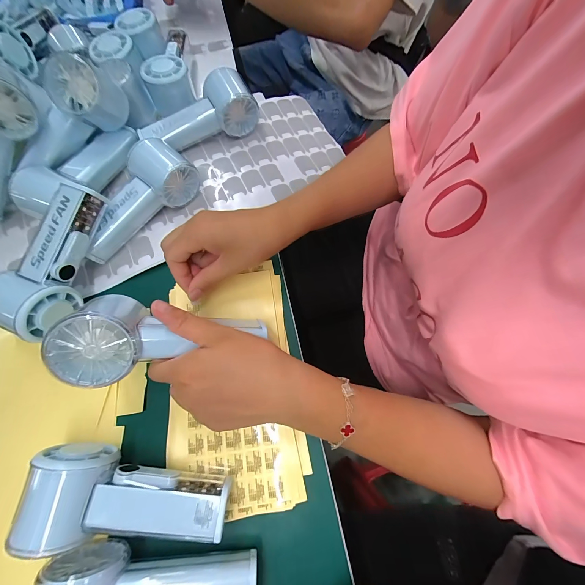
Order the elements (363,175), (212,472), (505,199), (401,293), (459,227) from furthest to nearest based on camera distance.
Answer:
(401,293), (363,175), (212,472), (459,227), (505,199)

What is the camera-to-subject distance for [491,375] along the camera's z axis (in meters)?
0.191

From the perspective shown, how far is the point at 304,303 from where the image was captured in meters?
0.443

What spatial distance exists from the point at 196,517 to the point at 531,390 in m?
0.253

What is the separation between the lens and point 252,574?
0.651 feet

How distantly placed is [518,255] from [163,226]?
13.47 inches

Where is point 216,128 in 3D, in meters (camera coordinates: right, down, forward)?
(-0.101, -0.216, 0.348)

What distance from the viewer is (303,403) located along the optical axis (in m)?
0.187

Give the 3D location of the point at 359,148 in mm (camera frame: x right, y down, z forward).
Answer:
(78, -167, 306)

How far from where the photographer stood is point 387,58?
0.586m

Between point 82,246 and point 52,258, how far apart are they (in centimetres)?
2.7

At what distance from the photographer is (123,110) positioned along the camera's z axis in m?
0.319

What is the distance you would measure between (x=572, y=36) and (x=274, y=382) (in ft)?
0.825

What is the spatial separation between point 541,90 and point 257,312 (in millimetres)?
264

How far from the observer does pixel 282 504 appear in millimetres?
227

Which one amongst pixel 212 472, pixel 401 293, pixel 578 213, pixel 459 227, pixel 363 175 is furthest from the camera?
pixel 401 293

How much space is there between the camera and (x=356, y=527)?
348mm

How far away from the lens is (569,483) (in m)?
0.177

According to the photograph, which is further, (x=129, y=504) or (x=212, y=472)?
(x=212, y=472)

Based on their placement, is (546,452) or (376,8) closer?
(546,452)

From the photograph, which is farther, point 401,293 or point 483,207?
point 401,293

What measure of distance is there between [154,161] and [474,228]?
31.5 centimetres

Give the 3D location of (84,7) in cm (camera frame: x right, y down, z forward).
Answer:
(-35.2, -48.1, 44.4)
